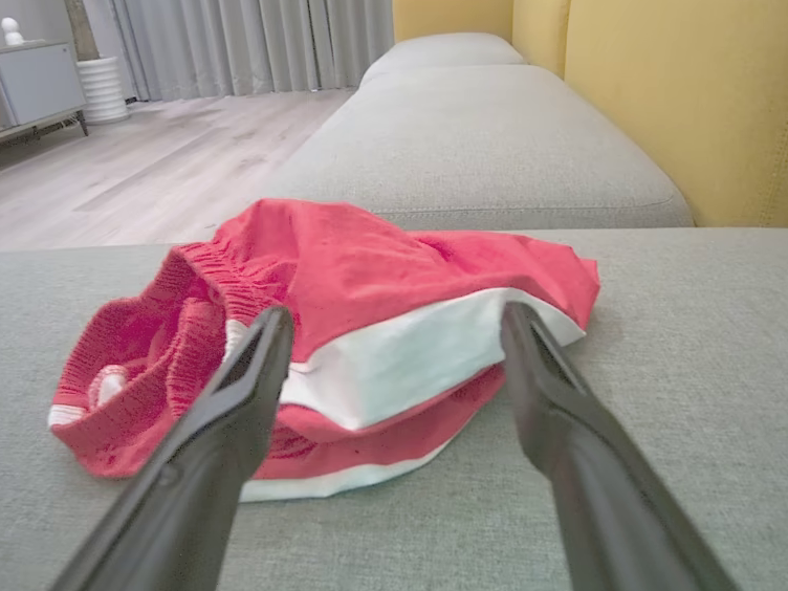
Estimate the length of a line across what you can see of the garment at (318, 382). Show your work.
Real size ≈ 12.8 cm
Endpoints: (299, 495), (348, 204)
Size in pixels = √((348 − 299)² + (495 − 204)²) = 295 px
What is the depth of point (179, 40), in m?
3.55
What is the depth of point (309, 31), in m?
3.45
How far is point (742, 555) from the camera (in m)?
0.17
